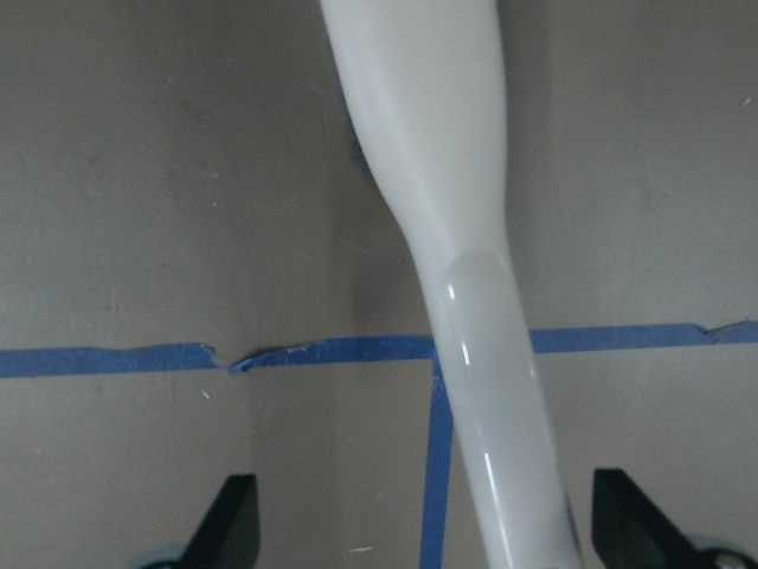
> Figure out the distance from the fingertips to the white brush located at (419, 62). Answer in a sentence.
Measured from the fingertips, the white brush located at (419, 62) is 11.5 centimeters away.
